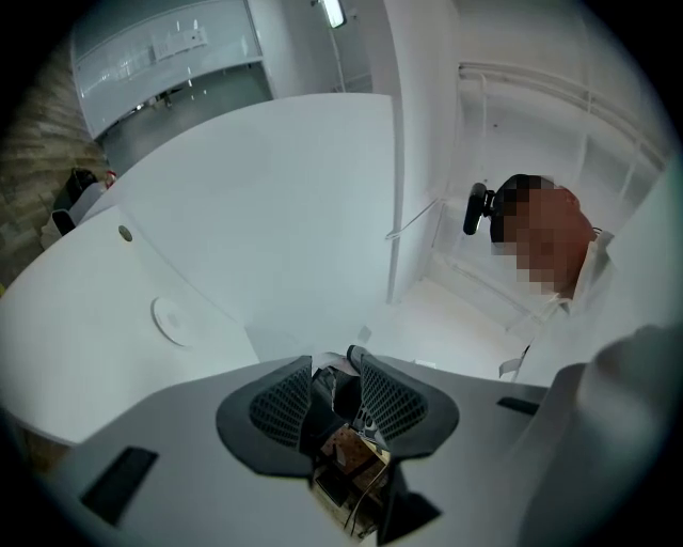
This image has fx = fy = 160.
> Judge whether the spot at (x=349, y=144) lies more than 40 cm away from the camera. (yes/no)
Yes.
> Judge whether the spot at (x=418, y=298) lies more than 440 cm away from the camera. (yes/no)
No.
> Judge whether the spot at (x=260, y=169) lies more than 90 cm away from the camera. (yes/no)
No.
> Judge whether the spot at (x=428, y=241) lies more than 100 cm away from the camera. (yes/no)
Yes.
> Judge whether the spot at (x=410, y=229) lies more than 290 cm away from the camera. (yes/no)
No.
